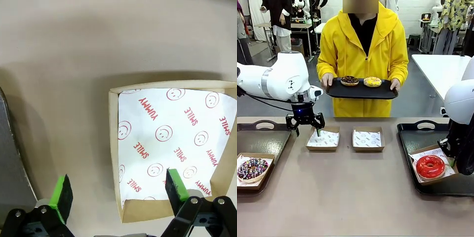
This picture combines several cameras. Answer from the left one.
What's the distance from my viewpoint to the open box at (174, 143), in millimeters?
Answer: ~177 mm
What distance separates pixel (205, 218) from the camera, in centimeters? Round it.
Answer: ~8 cm
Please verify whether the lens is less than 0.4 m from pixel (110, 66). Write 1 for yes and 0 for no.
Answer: 1
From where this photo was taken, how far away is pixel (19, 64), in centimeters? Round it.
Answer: ~14 cm
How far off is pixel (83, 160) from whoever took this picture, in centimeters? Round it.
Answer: ~18 cm
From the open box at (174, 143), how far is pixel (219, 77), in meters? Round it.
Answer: ~0.08 m
